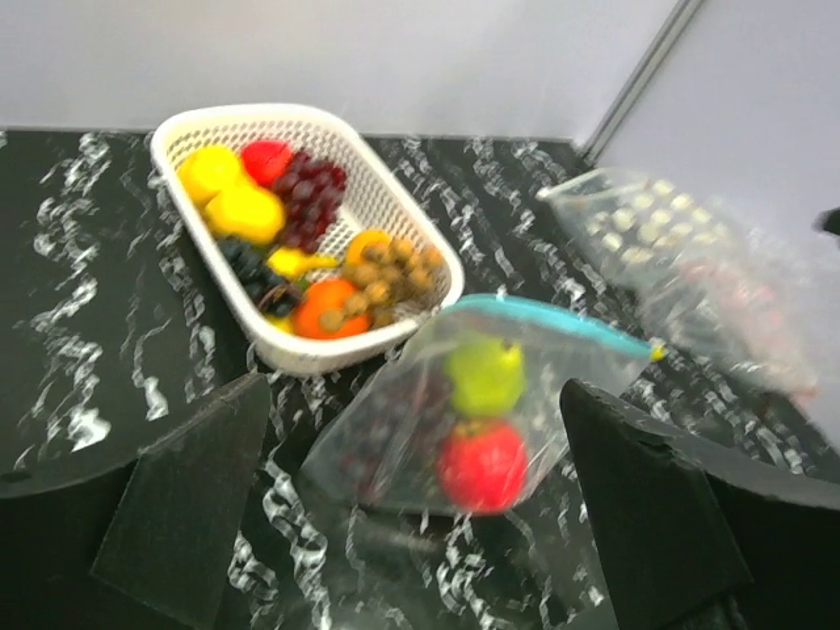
how much further forward from the fingertips to the orange at x=328, y=294
Answer in mm.
254 millimetres.
Robot, how far forward along the approach axis is the teal zipper from your fingertips, in mm?
145 millimetres.
Is the teal zipper leftward or rightward of the gripper?
Right.
In this wrist-cam shot, is the orange at x=328, y=294 right of the fingers? (Y/N)
N.
